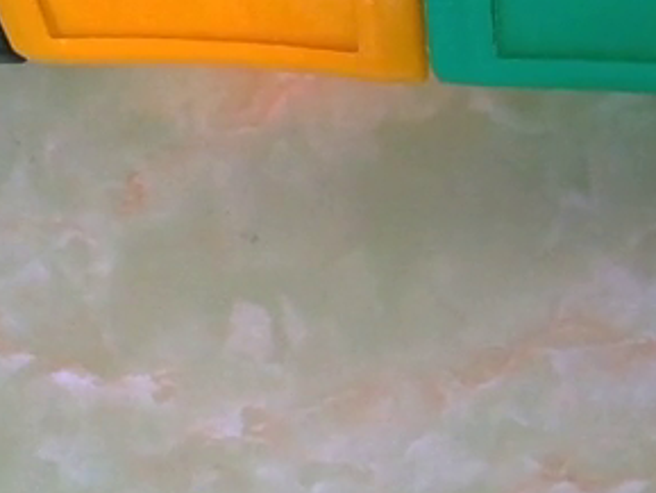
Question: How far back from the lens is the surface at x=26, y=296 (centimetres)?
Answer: 27.5 centimeters

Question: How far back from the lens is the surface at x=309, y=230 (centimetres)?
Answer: 24.5 centimeters

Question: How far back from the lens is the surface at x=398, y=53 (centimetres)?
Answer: 20.5 centimeters

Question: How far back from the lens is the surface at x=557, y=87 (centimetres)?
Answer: 19.9 centimeters

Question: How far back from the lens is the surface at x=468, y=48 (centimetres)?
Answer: 19.7 centimeters

